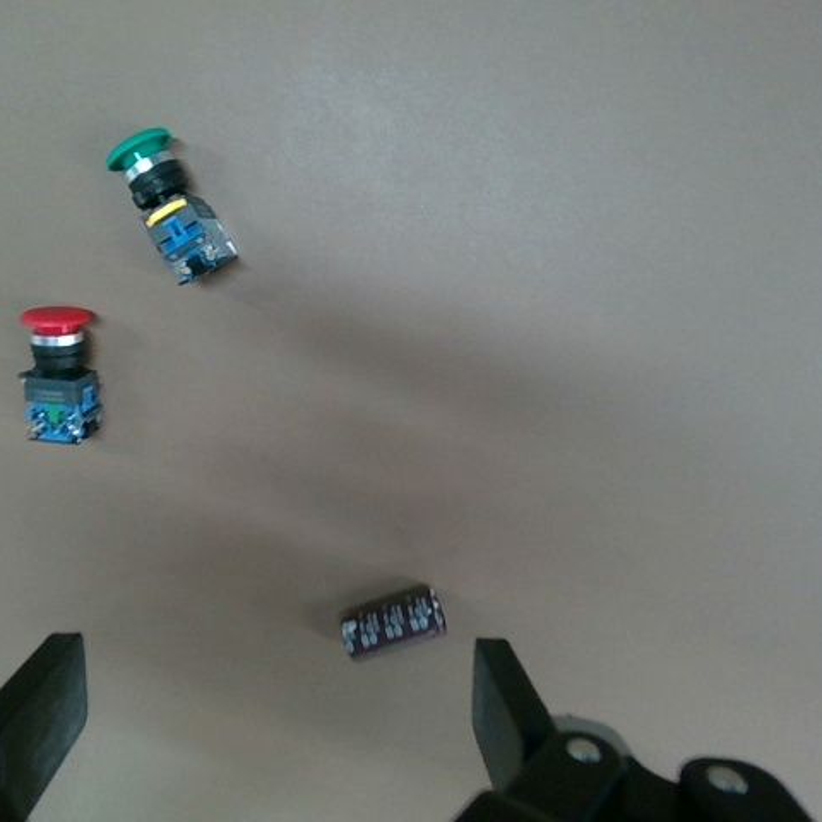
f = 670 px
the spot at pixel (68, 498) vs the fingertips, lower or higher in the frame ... higher
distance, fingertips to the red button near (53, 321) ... 0.28 m
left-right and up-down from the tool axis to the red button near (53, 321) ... 0.14 m to the left; 0.09 m up
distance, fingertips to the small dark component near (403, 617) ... 0.26 m
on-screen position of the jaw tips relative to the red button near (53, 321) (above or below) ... below
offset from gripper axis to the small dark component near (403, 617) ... 0.06 m to the right; 0.09 m down
